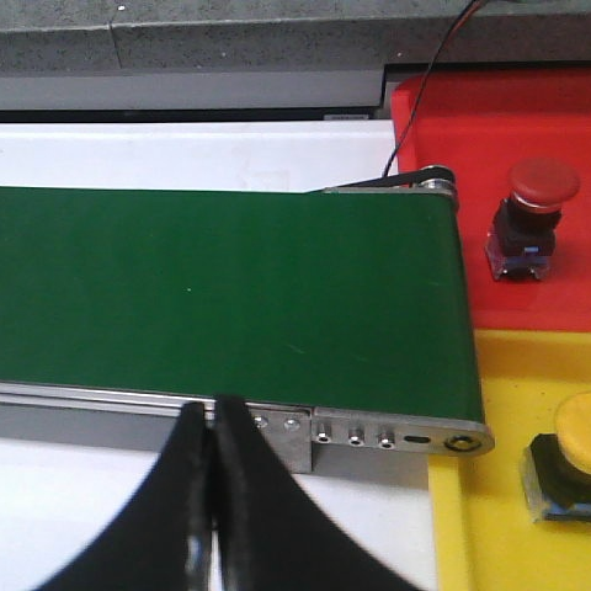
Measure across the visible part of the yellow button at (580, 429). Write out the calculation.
Actual size ≈ 3.2 cm
Edge pixels: (580, 393), (580, 469)
Apparent size = 469 - 393 = 76 px
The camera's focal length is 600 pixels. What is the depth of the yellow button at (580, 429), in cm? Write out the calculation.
Distance from the camera = focal length · actual size / apparent size = 600 · 3.2 / 76 = 25.3 cm
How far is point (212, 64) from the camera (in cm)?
50.5
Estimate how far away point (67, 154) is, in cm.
55.1
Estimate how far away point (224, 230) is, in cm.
36.6
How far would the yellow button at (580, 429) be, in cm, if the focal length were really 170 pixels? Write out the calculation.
Distance from the camera = focal length · actual size / apparent size = 170 · 3.2 / 76 = 7.2 cm
